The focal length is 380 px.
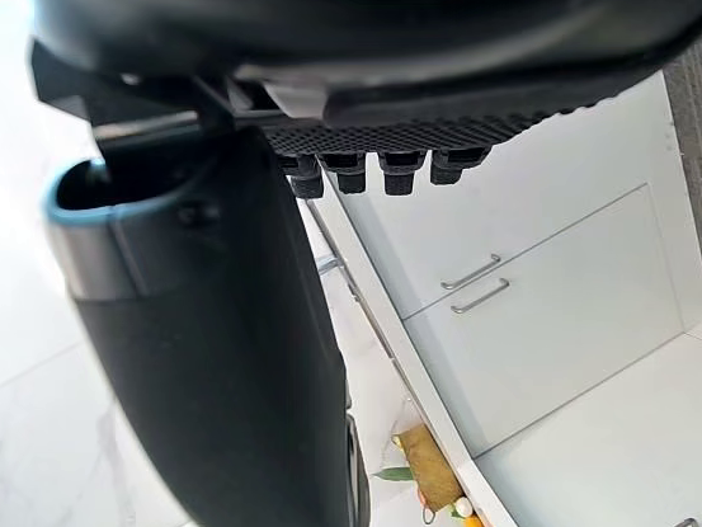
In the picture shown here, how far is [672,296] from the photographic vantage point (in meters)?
0.87

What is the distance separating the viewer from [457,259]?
30.02 inches

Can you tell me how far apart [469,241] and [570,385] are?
432mm

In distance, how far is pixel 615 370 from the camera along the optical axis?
0.89 metres

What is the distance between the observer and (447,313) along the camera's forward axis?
78.1cm

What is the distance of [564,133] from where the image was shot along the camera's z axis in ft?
2.46

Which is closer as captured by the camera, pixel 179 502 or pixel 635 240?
pixel 179 502

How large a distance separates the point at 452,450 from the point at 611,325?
453 millimetres

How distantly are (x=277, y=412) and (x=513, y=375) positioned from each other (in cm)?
88.8

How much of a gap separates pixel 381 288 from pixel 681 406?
713 millimetres

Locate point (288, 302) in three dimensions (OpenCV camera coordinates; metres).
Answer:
(-0.010, 0.006, 0.062)

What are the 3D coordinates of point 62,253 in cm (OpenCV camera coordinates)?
(-3.4, -0.1, 4.8)

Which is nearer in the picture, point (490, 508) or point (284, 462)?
point (284, 462)

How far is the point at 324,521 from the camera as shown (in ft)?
0.25

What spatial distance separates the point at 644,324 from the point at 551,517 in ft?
1.55

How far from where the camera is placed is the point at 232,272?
0.05 m

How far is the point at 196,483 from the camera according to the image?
0.203ft

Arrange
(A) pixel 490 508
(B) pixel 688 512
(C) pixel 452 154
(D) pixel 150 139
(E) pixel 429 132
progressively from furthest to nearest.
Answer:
1. (A) pixel 490 508
2. (B) pixel 688 512
3. (C) pixel 452 154
4. (E) pixel 429 132
5. (D) pixel 150 139

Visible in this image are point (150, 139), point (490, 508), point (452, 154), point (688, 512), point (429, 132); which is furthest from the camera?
point (490, 508)

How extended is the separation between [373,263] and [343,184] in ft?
1.95

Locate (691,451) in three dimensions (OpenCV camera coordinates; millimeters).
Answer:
(657, 363, 724)

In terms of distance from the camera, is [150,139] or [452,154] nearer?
[150,139]

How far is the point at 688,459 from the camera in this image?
71.4 cm
